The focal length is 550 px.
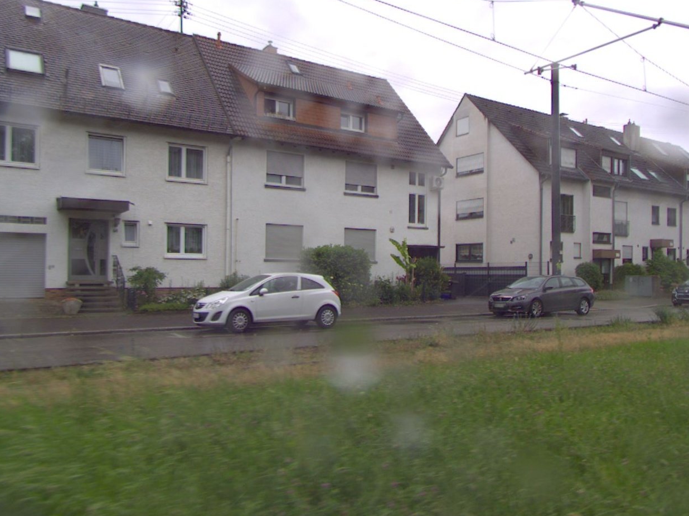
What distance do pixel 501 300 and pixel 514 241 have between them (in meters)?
14.6

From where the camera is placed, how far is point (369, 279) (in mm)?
21719

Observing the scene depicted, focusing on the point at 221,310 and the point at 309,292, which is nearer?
the point at 221,310

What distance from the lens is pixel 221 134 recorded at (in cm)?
2131

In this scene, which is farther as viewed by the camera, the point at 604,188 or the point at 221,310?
the point at 604,188

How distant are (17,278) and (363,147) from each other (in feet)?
48.0

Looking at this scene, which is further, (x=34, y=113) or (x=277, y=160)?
(x=277, y=160)

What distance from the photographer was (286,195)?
22885mm

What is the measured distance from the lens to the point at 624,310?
14.9m

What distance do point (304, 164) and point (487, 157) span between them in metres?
15.9

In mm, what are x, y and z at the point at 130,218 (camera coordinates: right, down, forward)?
(-7733, -1366, 19541)

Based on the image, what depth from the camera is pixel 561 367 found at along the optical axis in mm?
6847

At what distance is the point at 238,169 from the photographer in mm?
21646

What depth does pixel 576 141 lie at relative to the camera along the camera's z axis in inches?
1456

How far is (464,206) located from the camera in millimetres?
36277

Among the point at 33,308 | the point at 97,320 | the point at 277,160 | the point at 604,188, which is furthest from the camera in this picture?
the point at 604,188

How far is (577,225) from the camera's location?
34158 millimetres

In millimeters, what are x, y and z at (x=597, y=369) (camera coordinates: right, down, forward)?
(2553, 1087, 5662)

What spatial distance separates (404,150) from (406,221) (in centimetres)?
323

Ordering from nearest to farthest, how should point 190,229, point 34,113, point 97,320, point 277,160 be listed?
point 97,320, point 34,113, point 190,229, point 277,160

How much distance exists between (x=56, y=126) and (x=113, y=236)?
3.97 metres

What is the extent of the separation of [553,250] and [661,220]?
17.3 m

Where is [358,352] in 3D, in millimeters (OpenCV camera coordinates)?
(214, 1474, 8871)
